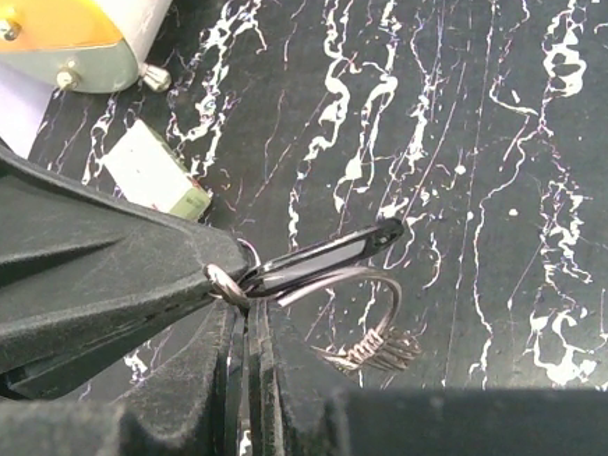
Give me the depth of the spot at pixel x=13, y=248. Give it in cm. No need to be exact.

15 centimeters.

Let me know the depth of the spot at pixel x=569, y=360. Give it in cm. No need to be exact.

32 centimeters.

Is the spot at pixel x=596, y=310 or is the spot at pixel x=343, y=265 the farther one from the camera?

The spot at pixel x=596, y=310.

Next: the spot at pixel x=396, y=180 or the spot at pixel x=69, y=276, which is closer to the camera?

The spot at pixel x=69, y=276.

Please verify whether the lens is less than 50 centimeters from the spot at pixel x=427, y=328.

Yes.

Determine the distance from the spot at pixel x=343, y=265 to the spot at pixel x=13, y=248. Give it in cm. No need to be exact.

9 centimeters.

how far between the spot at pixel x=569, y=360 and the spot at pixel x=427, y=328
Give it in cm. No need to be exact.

8 centimeters.

